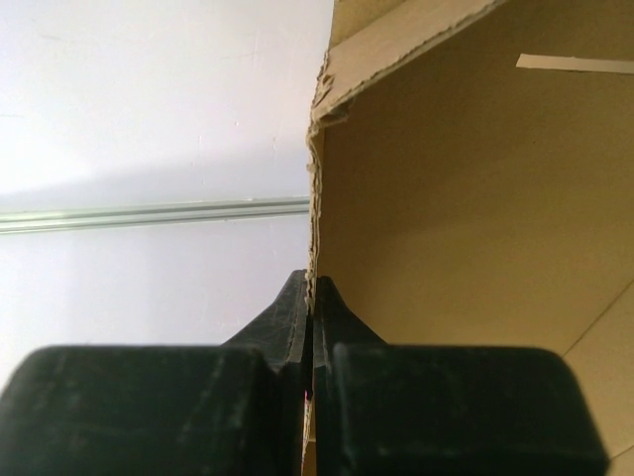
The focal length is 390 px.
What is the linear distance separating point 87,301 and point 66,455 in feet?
2.557

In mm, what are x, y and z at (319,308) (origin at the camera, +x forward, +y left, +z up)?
(107, 0, -20)

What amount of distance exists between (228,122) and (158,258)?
0.318 meters

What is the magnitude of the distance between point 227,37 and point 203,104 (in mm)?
118

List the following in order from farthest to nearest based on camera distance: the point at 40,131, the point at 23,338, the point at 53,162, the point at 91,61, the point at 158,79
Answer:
1. the point at 23,338
2. the point at 53,162
3. the point at 40,131
4. the point at 158,79
5. the point at 91,61

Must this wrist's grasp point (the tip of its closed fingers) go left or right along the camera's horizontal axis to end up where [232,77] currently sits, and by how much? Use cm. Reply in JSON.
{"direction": "left", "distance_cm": 11.3}

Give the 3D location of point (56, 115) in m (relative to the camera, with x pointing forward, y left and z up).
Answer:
(0.520, 0.355, 0.166)

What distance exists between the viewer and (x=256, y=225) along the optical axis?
2.701 ft

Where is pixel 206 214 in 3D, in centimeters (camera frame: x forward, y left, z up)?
(79.7, 23.0, 4.7)

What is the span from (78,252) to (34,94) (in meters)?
0.331

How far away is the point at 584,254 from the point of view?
226 mm

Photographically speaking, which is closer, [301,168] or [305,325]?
[305,325]

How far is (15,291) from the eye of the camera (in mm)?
675

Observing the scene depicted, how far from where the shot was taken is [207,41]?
1.509 feet

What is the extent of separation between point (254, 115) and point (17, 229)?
1.601 ft

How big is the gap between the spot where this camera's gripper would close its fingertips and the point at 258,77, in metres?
0.452

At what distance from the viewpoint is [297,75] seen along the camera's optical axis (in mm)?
535

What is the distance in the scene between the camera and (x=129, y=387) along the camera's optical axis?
33mm

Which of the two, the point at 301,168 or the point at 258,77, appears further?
the point at 301,168

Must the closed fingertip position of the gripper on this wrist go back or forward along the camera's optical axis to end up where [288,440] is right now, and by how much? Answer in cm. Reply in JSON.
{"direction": "back", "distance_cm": 8.2}

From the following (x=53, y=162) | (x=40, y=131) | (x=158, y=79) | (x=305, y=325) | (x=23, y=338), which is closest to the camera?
(x=305, y=325)

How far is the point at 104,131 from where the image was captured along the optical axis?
564mm

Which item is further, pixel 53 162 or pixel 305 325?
pixel 53 162

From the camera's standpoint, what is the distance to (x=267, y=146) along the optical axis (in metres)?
0.669

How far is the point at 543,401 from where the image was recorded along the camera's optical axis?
0.105 feet

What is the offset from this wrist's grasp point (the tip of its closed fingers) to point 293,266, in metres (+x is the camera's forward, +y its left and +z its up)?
(0.655, 0.048, -0.041)

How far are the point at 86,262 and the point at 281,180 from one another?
39.8 centimetres
